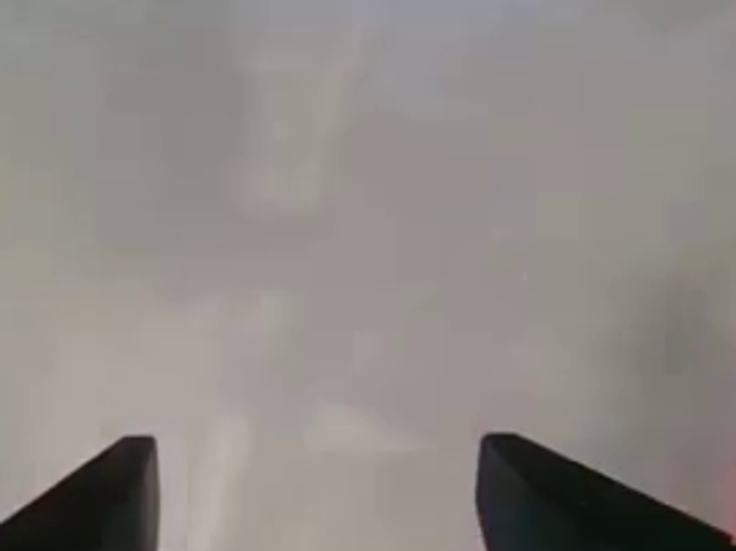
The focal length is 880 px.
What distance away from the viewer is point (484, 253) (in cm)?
36.9

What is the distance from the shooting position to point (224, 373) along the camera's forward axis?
0.993 feet

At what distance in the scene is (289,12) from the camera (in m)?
0.364

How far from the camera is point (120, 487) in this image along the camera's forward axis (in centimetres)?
8.4

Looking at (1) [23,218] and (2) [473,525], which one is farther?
(2) [473,525]

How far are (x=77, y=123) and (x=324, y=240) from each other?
0.100 meters

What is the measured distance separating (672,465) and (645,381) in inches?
1.40

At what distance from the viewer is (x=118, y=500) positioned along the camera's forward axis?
81mm

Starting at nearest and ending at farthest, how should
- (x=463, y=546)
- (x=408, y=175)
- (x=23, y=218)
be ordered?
1. (x=23, y=218)
2. (x=463, y=546)
3. (x=408, y=175)

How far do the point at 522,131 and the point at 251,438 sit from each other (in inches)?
7.30

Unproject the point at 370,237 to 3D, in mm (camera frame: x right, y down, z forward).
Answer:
(-1, -14, 347)

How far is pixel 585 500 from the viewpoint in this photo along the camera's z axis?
0.285ft

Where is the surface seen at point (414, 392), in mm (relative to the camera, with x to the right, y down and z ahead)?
(16, 44, 335)

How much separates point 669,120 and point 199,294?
9.77 inches

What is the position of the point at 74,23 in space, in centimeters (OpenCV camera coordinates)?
(-10.9, -9.3, 32.0)

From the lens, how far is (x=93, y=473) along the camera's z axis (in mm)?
89

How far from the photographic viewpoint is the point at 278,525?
29.5 cm

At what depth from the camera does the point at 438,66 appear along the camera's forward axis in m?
0.390

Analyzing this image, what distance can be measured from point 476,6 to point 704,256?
0.150m

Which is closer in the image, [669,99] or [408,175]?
[408,175]

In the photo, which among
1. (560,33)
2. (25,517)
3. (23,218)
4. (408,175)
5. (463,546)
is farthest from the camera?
(560,33)

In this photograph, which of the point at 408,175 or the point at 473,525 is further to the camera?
the point at 408,175

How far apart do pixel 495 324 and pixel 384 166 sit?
7.6 centimetres
